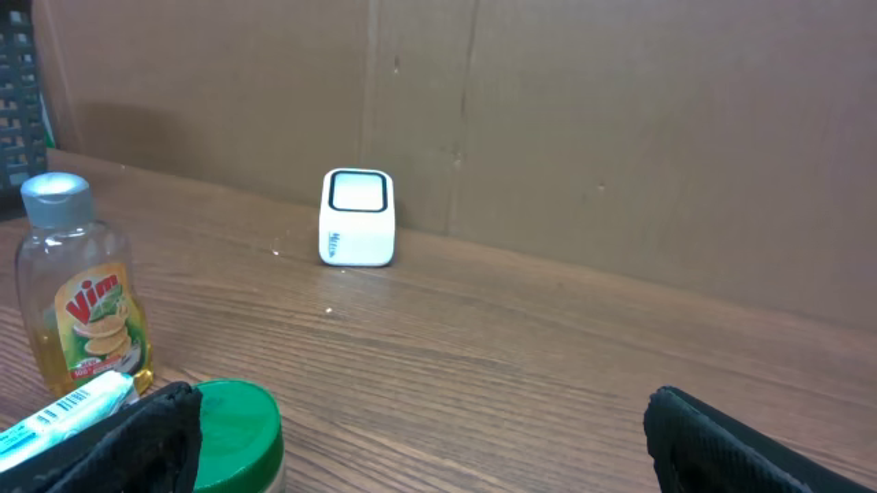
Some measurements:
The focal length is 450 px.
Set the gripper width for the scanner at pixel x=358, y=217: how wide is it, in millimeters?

About 90 millimeters.

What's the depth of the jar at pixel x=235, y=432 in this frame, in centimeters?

It's 20.3 centimeters away.

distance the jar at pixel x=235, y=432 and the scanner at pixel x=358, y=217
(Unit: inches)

Close to 13.6 inches.

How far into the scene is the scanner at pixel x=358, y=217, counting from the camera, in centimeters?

It's 52.8 centimeters away.

